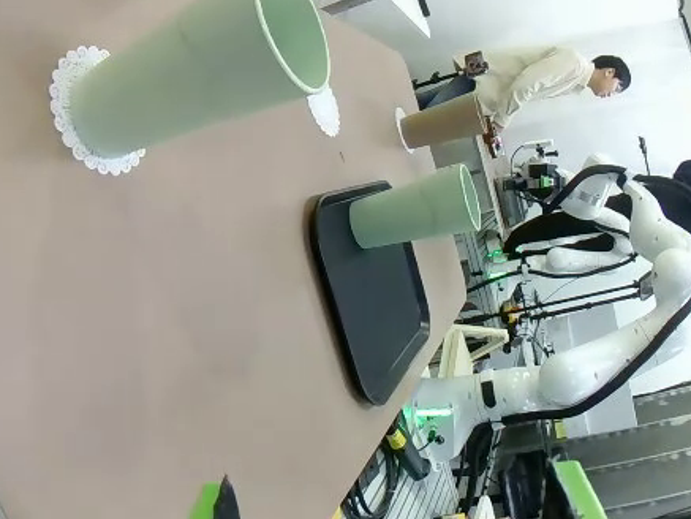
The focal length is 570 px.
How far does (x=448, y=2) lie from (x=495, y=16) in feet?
1.137

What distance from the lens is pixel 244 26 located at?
271 mm

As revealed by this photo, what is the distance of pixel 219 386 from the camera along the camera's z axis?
430 mm

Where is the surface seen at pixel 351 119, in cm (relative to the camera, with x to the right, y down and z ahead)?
(0.8, -23.3, 93.5)

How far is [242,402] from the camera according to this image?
1.484ft

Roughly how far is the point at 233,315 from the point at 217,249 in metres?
0.057

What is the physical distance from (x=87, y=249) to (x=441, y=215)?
0.432 meters

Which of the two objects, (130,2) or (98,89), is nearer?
(98,89)

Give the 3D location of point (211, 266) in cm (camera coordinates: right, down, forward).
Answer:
(-11.0, 0.5, 46.3)

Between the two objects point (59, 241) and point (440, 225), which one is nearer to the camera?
point (59, 241)

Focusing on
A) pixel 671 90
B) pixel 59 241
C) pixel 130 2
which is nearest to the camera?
pixel 59 241

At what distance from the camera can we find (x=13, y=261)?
0.280m

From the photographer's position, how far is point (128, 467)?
31.9cm

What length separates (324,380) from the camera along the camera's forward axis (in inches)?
23.73

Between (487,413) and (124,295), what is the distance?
0.891m

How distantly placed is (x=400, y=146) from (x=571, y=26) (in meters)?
3.183

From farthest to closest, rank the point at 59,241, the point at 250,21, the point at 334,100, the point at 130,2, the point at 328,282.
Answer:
the point at 334,100 → the point at 328,282 → the point at 130,2 → the point at 59,241 → the point at 250,21

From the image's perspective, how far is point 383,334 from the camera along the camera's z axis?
2.670 ft

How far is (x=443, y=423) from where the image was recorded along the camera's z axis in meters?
1.088

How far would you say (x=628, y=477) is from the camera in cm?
322.7

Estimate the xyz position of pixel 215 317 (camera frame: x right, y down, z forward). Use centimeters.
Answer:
(-10.4, 4.5, 45.0)

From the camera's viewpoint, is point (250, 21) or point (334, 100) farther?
point (334, 100)

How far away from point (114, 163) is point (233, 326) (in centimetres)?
16.9
